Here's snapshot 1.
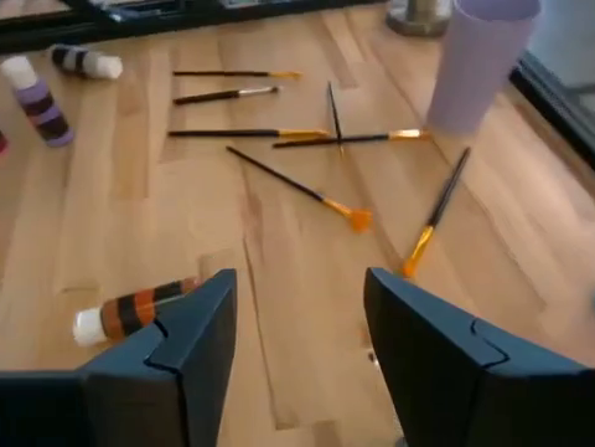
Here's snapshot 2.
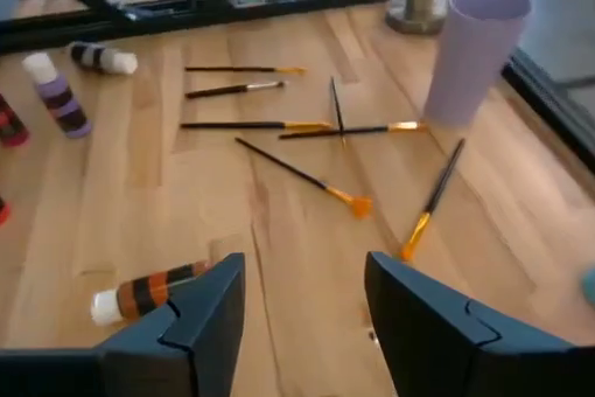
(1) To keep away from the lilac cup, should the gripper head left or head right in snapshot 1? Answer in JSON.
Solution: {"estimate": "left"}
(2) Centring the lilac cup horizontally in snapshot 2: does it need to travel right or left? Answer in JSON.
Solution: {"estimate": "left"}
